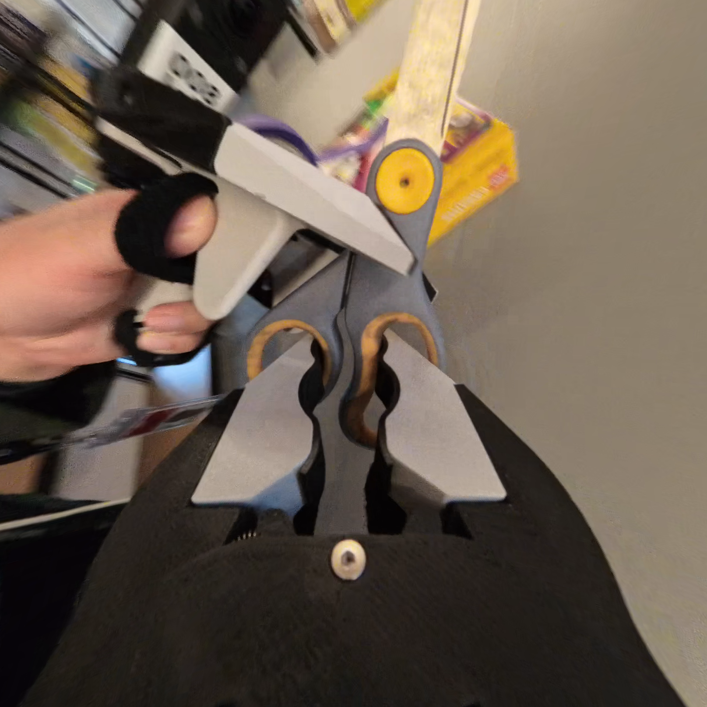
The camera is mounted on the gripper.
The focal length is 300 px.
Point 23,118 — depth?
190.8 centimetres
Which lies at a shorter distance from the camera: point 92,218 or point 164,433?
Point 92,218
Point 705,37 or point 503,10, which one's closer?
Point 705,37
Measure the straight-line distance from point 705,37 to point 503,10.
19.5 centimetres
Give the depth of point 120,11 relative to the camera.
297.0 centimetres
